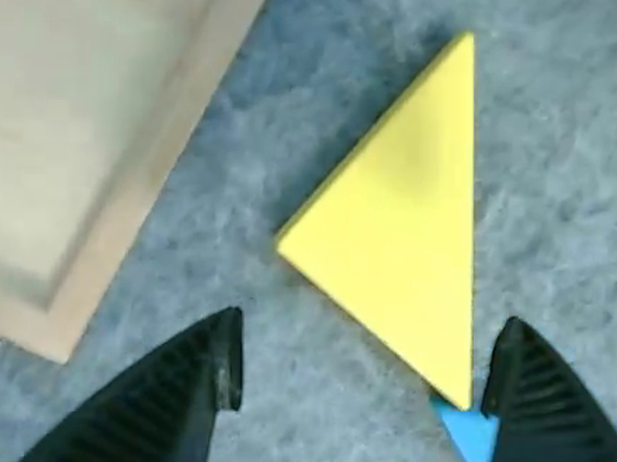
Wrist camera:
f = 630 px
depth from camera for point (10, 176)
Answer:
I'd say 5.7 inches.
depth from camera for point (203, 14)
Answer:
I'd say 5.7 inches.
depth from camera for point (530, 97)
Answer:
I'd say 6.4 inches.
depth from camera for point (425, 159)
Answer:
I'd say 6.1 inches.
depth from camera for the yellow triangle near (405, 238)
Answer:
I'd say 6.2 inches.
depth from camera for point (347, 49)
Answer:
I'd say 6.0 inches.
